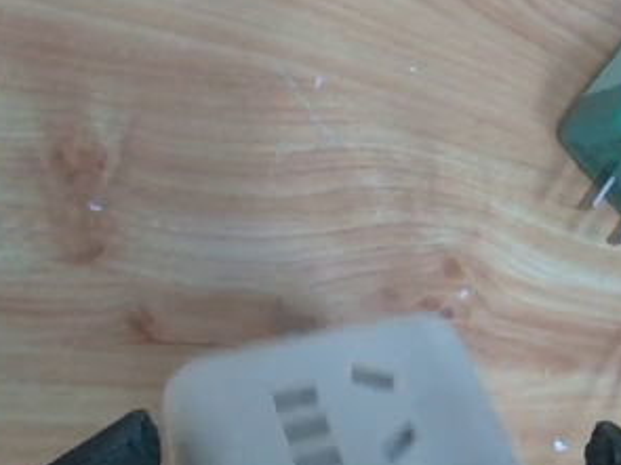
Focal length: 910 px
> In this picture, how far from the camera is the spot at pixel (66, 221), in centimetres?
The distance from the camera to the spot at pixel (66, 221) is 19.3 cm.
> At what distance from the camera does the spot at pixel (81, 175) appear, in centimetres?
The camera is separated from the spot at pixel (81, 175) by 19.5 cm.
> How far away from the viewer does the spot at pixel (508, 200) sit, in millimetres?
The distance from the camera to the spot at pixel (508, 200) is 235 mm.
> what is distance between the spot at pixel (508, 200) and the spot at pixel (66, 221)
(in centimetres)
The spot at pixel (508, 200) and the spot at pixel (66, 221) are 11.0 cm apart.
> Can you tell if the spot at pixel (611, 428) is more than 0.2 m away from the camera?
No
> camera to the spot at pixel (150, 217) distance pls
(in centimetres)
Looking through the camera, the spot at pixel (150, 217) is about 20.0 cm away.
